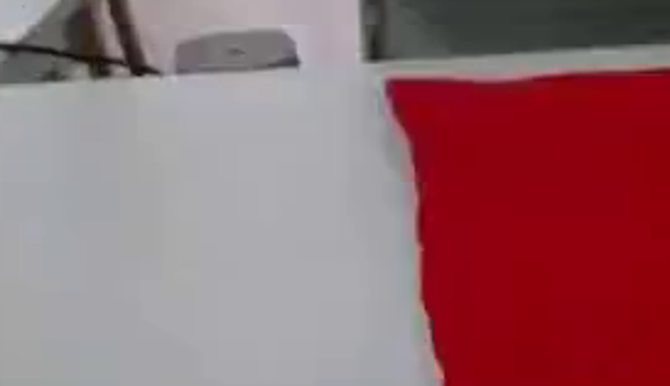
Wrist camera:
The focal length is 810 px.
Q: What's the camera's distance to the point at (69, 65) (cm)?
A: approx. 94.1 centimeters
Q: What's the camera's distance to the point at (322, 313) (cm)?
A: approx. 37.8 centimeters
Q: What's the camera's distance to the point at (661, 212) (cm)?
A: approx. 42.5 centimeters
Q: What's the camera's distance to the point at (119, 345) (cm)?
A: approx. 37.0 centimeters
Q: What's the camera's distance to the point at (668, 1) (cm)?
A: approx. 167.3 centimeters
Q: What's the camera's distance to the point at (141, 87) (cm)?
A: approx. 67.0 centimeters
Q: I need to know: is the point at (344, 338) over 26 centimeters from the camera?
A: yes
